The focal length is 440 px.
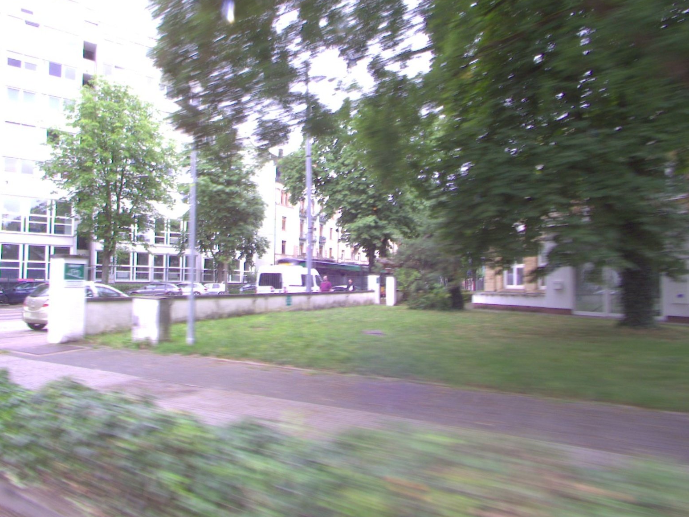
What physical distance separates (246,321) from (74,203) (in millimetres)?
28374

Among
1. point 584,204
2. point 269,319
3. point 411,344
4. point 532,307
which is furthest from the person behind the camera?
point 532,307

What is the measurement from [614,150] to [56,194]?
39799 mm

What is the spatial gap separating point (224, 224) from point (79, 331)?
11.0 meters

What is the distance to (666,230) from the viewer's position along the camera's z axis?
9597 mm

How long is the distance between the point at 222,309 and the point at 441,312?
10233mm

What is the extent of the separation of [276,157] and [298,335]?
6.46 meters

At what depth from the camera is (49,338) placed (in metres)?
10.4

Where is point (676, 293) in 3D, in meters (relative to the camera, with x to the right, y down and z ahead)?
(11.83, 1.21, 16.56)

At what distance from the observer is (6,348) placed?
341 inches

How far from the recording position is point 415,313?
60.0 ft

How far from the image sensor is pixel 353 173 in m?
30.8

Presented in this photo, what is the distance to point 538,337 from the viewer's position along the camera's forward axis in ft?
35.5

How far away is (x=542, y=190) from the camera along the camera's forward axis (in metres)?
9.18

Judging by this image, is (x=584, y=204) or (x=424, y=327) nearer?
(x=584, y=204)

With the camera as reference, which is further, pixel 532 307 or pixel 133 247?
pixel 133 247

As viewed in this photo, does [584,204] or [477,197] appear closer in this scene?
[477,197]

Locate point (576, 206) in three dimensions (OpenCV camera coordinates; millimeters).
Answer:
(4963, -1074, 9809)

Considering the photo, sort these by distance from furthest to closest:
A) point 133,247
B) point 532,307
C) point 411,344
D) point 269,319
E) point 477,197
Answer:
1. point 133,247
2. point 532,307
3. point 269,319
4. point 477,197
5. point 411,344

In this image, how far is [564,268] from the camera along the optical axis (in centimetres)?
928

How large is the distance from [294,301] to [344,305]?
4.64m

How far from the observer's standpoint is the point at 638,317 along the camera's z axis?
12.6m

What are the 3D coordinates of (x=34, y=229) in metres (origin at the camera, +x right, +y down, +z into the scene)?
(-26.86, -2.40, 36.12)
